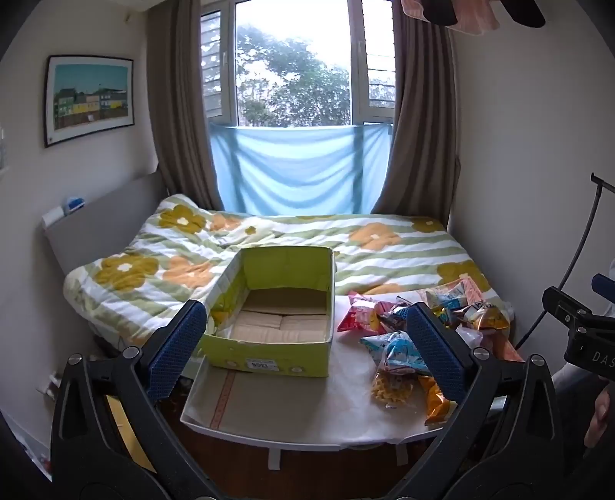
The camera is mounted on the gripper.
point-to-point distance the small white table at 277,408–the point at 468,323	0.4m
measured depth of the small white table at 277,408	0.3m
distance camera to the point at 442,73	1.1m
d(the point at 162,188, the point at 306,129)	1.1m
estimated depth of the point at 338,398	0.4m
